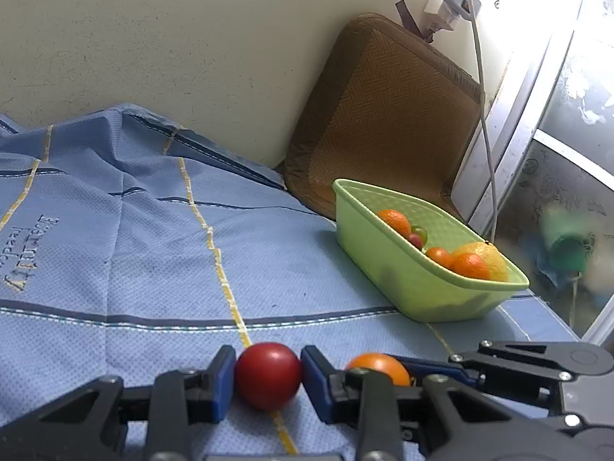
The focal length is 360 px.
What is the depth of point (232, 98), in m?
0.393
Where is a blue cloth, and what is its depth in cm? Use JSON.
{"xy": [99, 275], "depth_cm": 18.6}
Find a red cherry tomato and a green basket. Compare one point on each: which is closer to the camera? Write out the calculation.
Red cherry tomato: pixel (268, 371), depth ~ 14.1 cm
Green basket: pixel (429, 293), depth ~ 23.8 cm
Depths: 14.1 < 23.8
Answer: red cherry tomato
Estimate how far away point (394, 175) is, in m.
0.542
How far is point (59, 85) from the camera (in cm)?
29.6
